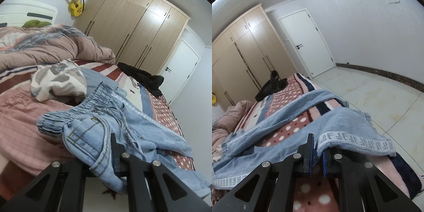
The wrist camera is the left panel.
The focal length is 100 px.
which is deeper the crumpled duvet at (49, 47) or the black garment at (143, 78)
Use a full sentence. Of the pair the crumpled duvet at (49, 47) and the black garment at (143, 78), the one farther out is the black garment.
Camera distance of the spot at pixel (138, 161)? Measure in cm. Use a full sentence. From the viewpoint of this photo, the spot at pixel (138, 161) is 6.9 cm away.
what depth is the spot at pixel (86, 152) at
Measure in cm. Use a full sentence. Measured from the camera, the spot at pixel (86, 152) is 7.3 cm away.
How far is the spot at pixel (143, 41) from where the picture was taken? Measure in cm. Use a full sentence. The spot at pixel (143, 41) appears at a camera distance of 153.4 cm.
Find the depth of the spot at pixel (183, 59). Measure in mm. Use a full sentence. The spot at pixel (183, 59) lies at roughly 1852 mm from the camera.
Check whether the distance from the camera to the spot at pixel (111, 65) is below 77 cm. no
